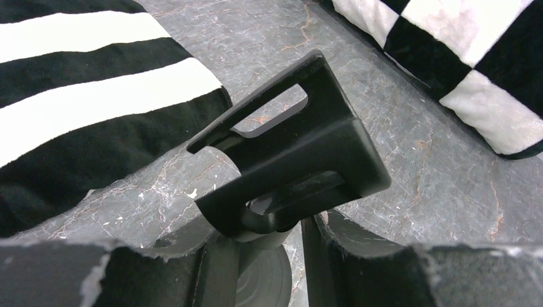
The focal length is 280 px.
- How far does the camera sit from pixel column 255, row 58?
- 422 millimetres.
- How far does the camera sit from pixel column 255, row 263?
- 229 millimetres.
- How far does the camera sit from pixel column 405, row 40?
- 484 millimetres.
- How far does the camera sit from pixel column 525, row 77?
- 389 millimetres.
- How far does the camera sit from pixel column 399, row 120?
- 450 millimetres.
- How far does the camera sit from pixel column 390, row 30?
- 492 millimetres.
